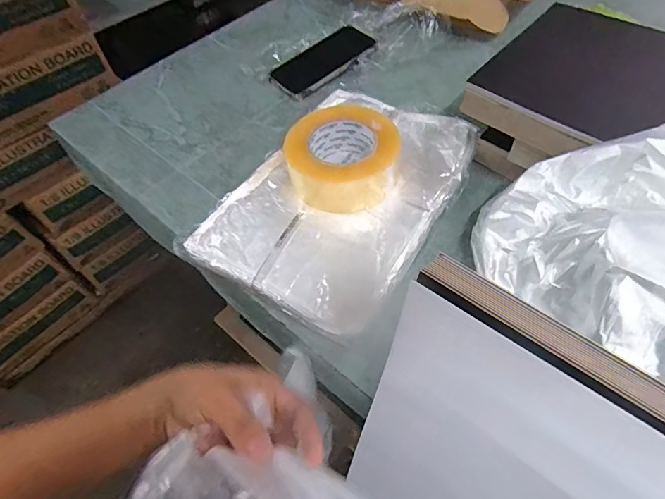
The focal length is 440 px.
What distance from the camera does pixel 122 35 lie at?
1137 millimetres

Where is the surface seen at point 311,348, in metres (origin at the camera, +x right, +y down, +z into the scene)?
(-0.020, 0.099, 0.447)

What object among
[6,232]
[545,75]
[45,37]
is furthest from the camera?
[6,232]

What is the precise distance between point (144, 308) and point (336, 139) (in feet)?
4.178

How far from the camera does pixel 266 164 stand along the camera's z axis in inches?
22.43

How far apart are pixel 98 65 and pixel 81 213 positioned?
1.342ft

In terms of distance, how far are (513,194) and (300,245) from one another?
0.235 metres

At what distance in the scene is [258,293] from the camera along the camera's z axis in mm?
476

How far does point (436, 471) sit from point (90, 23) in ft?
3.858

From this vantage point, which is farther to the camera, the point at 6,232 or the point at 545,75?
the point at 6,232

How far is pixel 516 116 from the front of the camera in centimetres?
47.7

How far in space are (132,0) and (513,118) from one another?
107.4cm

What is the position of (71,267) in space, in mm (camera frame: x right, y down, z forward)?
(-727, 51, 1328)

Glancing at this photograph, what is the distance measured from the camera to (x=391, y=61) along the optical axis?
2.286 feet

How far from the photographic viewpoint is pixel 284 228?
1.670 ft

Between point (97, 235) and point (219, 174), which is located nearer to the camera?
point (219, 174)

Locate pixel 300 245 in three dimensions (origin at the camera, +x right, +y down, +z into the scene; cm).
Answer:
(-3.3, -0.4, 49.2)

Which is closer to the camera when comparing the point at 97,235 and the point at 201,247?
the point at 201,247

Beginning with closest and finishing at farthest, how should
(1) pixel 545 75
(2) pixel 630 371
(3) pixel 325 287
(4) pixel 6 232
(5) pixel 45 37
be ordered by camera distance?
(2) pixel 630 371 < (3) pixel 325 287 < (1) pixel 545 75 < (5) pixel 45 37 < (4) pixel 6 232

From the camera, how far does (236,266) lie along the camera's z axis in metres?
0.490

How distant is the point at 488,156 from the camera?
0.548 meters

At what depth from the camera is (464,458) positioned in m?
0.360

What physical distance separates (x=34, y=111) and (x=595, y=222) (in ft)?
3.858
